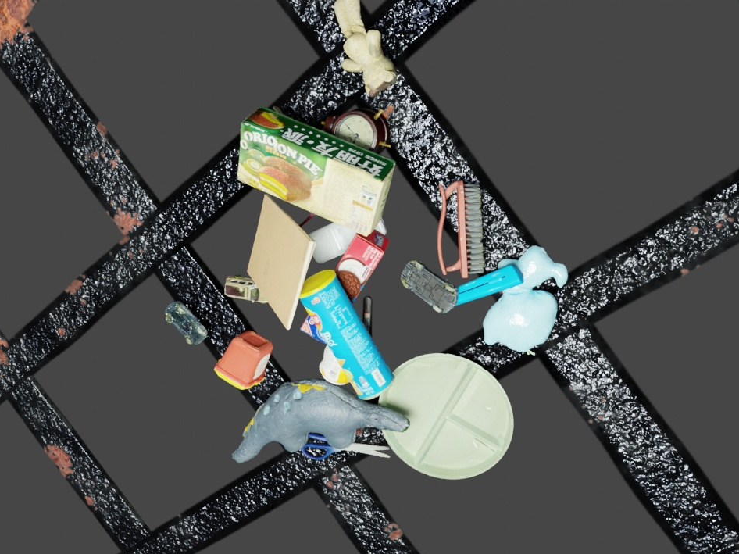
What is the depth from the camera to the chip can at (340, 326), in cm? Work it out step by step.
Edges: (305, 279), (372, 399)
True span across the line of sight ~ 21.8 cm
Apparent span = sqrt((372 - 305)**2 + (399 - 279)**2) = 137 px
Focal length ~ 720 px
Distance = focal length * true span / apparent span = 720 * 21.8 / 137 = 114.6 cm
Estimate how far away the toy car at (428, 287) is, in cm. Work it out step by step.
Edges: (404, 267), (454, 307)
True span across the line of sight ~ 10.3 cm
Apparent span = sqrt((454 - 404)**2 + (307 - 267)**2) = 64 px
Distance = focal length * true span / apparent span = 720 * 10.3 / 64 = 115.9 cm
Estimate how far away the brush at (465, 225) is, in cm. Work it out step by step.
Edges: (459, 180), (462, 278)
True span across the line of sight ~ 15.0 cm
Apparent span = sqrt((462 - 459)**2 + (278 - 180)**2) = 98 px
Distance = focal length * true span / apparent span = 720 * 15.0 / 98 = 110.2 cm
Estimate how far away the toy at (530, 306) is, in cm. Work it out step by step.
Edges: (539, 246), (512, 349)
True span across the line of sight ~ 16.5 cm
Apparent span = sqrt((539 - 512)**2 + (349 - 246)**2) = 106 px
Distance = focal length * true span / apparent span = 720 * 16.5 / 106 = 112.1 cm
